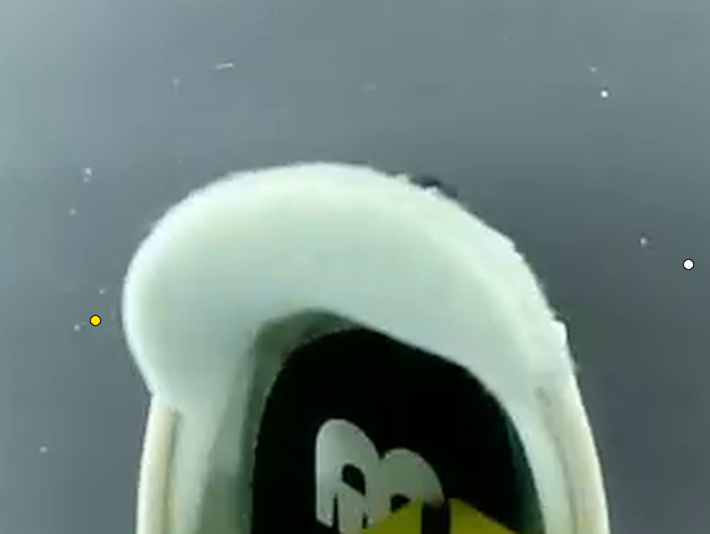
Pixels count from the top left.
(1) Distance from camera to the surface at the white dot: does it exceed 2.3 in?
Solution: Yes.
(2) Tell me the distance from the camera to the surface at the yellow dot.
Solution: 7 in.
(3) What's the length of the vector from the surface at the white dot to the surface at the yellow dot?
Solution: 8 in.
